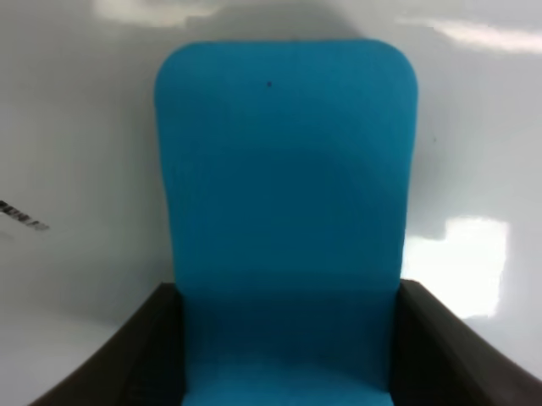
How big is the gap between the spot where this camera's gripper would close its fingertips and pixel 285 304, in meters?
0.007

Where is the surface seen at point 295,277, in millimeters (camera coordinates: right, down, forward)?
(6, 16, 119)

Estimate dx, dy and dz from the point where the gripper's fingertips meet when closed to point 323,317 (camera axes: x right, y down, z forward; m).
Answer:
(0.008, -0.004, 0.002)

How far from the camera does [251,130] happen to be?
0.109 m

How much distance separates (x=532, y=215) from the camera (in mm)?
139

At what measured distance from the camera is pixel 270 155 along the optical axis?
0.111 m

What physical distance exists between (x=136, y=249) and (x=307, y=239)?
50 mm

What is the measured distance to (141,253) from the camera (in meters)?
0.139

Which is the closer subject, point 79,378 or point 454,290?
point 79,378

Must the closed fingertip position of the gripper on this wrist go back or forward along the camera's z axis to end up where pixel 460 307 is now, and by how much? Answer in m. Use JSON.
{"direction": "forward", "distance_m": 0.027}

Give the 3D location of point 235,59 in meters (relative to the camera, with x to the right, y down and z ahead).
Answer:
(-0.007, -0.030, 0.105)

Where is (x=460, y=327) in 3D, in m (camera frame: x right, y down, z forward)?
(0.040, 0.025, 0.108)

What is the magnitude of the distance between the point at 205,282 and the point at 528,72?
3.78 inches

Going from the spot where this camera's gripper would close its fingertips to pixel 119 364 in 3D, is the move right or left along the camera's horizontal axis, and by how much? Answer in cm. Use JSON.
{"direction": "left", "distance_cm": 3.3}

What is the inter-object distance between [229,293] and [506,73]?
0.088 metres

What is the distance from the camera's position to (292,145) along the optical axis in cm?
11.0

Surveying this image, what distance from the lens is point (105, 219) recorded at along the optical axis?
5.37 inches

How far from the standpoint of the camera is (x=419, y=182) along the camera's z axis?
137 millimetres

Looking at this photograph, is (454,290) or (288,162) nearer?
(288,162)

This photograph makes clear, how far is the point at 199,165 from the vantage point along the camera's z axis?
0.112 meters

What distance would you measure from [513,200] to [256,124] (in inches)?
2.98

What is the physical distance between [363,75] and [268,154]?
0.084 ft

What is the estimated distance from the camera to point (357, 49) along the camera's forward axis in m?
0.104

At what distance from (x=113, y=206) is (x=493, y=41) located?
0.347ft
